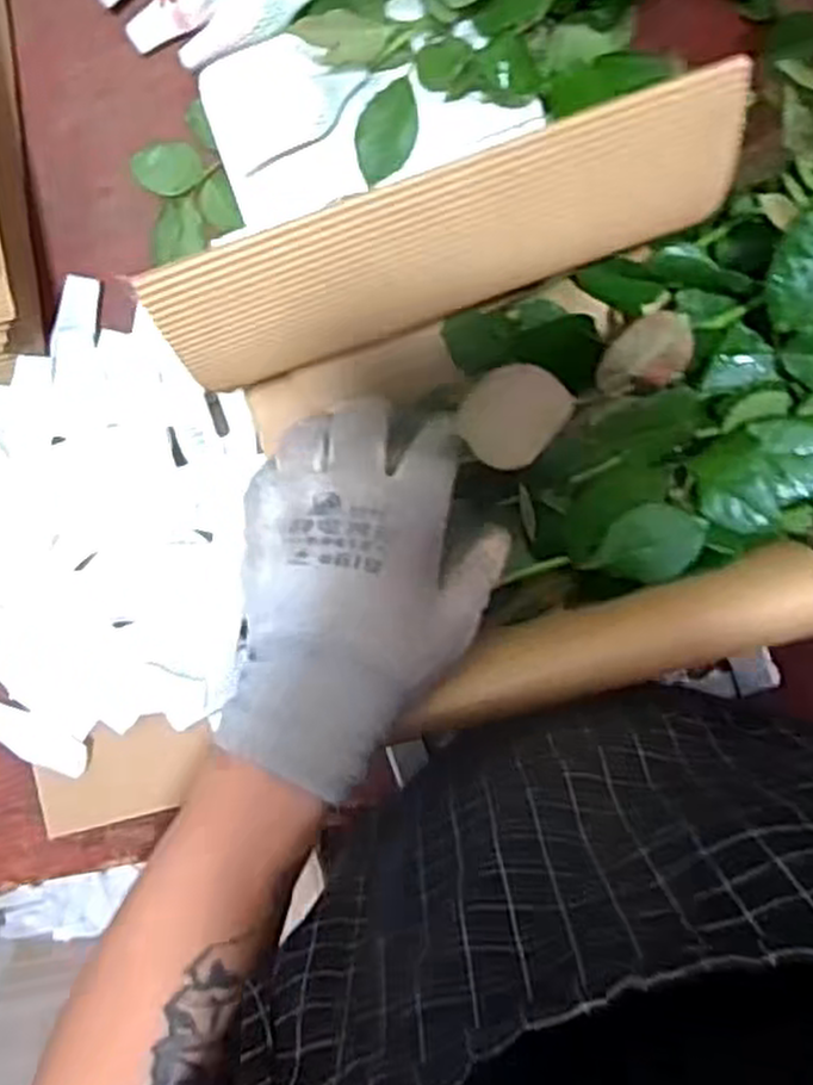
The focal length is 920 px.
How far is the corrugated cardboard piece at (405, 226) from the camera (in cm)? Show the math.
Edge pixels: (162, 336), (745, 121)
Real span ≈ 22.3 cm
Span in pixels = √((745 − 162)² + (336 − 121)²) = 621 px
Depth = focal length × real span / span in pixels = 920 × 22.3 / 621 = 33.0 cm
